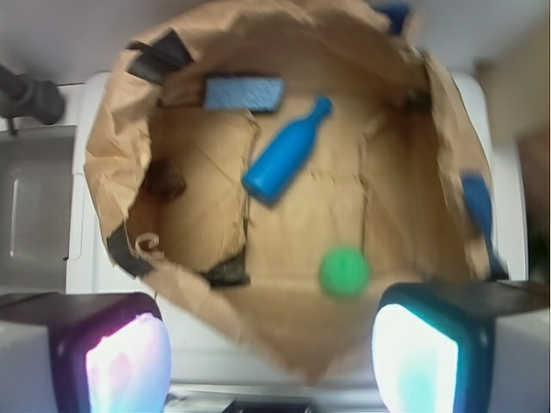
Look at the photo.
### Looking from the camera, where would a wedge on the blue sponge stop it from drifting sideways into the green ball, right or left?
right

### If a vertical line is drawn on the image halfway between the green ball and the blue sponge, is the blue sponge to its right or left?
left

